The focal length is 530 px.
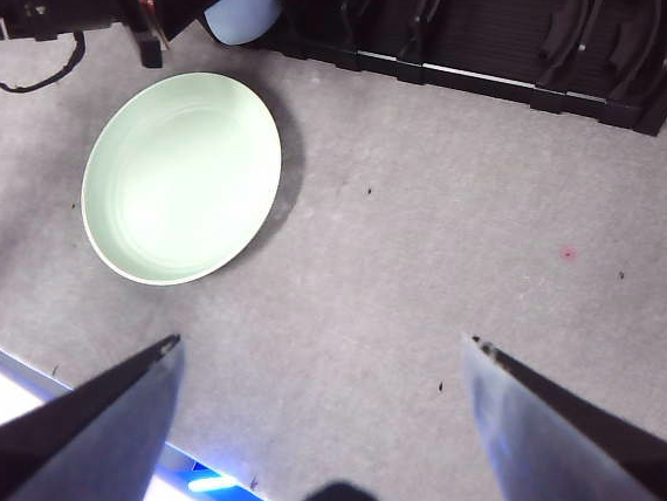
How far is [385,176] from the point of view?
43.6cm

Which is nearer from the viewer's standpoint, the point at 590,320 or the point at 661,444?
the point at 661,444

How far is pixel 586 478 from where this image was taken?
85 mm

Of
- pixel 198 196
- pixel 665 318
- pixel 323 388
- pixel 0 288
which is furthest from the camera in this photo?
pixel 0 288

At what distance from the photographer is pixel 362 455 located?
391 mm

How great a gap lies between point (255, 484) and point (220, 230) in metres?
0.21

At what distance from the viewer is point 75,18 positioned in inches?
13.01

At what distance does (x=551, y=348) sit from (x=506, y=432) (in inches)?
11.26

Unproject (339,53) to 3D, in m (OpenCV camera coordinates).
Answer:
(0.006, -0.170, 0.454)

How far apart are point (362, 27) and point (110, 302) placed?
13.16 inches

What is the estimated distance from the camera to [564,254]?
1.254 ft

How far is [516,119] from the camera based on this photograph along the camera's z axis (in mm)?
415

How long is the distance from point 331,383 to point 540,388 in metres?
0.32

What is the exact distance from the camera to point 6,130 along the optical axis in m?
0.57

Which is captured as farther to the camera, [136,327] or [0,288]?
[0,288]

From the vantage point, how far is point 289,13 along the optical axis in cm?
43.6

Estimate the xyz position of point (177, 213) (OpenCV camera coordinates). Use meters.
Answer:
(-0.144, -0.034, 0.486)

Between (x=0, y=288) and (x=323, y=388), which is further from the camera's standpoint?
(x=0, y=288)

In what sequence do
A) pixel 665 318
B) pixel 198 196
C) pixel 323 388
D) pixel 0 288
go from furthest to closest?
pixel 0 288
pixel 198 196
pixel 323 388
pixel 665 318

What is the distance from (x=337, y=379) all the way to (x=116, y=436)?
32.5 centimetres

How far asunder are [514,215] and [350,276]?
0.13 meters

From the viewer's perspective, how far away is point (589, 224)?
15.05 inches

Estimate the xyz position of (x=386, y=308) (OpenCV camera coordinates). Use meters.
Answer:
(0.041, 0.045, 0.411)
